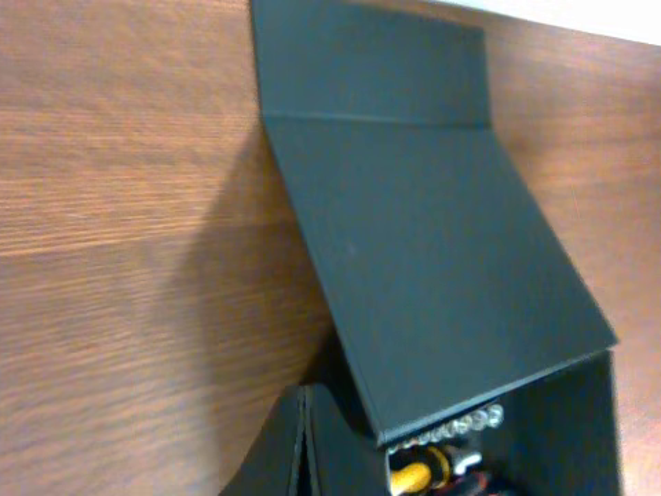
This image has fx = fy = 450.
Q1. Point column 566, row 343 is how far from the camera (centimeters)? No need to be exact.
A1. about 27 centimeters

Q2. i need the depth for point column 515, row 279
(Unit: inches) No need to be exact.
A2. about 11 inches

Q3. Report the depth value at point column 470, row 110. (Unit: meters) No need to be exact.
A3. about 0.35 meters

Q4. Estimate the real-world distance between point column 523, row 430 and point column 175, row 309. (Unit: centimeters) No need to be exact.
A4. about 29 centimeters

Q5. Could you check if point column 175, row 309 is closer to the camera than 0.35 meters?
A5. yes

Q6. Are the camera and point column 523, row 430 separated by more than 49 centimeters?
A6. no

